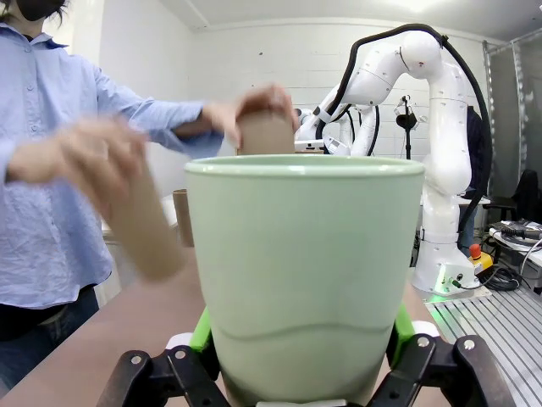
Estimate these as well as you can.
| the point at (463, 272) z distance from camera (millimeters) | 761 |
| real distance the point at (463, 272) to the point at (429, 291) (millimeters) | 119 |
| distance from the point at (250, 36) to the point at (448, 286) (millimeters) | 3552 |
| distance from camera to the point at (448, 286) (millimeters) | 756 |
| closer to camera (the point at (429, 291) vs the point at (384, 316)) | point at (384, 316) |
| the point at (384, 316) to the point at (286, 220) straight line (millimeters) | 54 |
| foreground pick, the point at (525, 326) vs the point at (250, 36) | point at (525, 326) |
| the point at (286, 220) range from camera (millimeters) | 80 |
